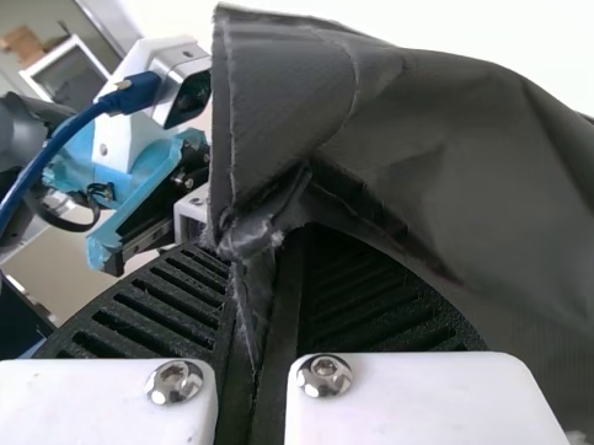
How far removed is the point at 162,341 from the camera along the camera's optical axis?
0.081 meters

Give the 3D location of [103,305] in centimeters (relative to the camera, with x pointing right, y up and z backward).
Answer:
(-3.4, -1.4, -8.6)

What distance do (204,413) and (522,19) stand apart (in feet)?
2.000

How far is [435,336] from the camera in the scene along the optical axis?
83 mm

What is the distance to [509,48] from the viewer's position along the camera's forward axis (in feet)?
1.895

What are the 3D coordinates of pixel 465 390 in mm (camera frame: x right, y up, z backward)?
(23, -23, -66)

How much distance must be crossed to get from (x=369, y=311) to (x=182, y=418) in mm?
38

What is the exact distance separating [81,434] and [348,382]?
35 mm

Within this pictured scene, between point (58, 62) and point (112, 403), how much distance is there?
3.470m

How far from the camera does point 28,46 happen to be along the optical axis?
3.070 meters

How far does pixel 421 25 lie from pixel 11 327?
2.462ft

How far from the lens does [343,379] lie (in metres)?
0.067

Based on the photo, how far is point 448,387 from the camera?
67 mm

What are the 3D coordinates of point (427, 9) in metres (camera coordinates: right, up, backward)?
(0.188, 0.308, -0.673)

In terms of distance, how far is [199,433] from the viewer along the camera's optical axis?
6.3 centimetres

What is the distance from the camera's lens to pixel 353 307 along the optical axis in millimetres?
89

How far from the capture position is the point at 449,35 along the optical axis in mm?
662
